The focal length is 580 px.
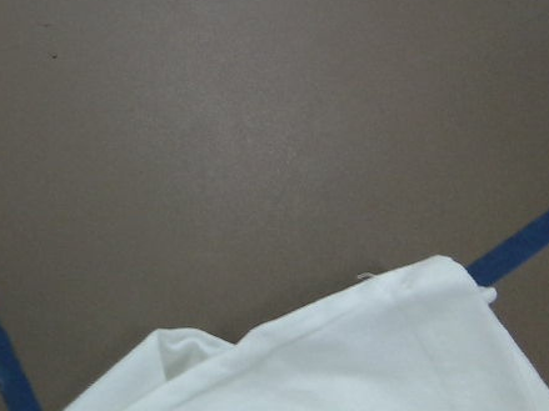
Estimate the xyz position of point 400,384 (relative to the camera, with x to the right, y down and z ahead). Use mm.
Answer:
(41, 59, 200)

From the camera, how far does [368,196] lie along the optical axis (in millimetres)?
233

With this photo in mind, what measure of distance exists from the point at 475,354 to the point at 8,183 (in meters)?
0.19

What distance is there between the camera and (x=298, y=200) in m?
0.23

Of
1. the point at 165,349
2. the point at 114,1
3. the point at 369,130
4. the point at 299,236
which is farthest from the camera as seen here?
the point at 114,1

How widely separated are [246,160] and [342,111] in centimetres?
4.7

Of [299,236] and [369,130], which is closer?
[299,236]

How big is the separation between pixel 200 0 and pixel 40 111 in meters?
0.10

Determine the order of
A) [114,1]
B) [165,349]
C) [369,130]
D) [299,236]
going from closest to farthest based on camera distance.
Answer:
[165,349] < [299,236] < [369,130] < [114,1]

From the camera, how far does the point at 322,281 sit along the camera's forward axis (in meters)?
0.22

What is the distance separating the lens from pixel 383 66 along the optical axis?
0.26m

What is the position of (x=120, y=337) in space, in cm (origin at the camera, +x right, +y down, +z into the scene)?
(-5.6, 4.8, 21.0)

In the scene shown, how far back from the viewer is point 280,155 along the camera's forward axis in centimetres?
24.1

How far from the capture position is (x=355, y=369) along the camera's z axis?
202 mm

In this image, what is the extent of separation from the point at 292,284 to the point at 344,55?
111 millimetres

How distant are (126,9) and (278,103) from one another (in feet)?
0.31

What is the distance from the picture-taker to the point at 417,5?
0.28 m

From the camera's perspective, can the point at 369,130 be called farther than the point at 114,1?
No

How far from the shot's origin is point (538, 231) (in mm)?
226

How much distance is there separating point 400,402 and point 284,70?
14.5cm

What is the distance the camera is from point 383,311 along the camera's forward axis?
0.687ft

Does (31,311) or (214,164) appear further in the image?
(214,164)

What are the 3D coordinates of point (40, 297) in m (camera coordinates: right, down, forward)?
(-0.088, 0.035, 0.215)
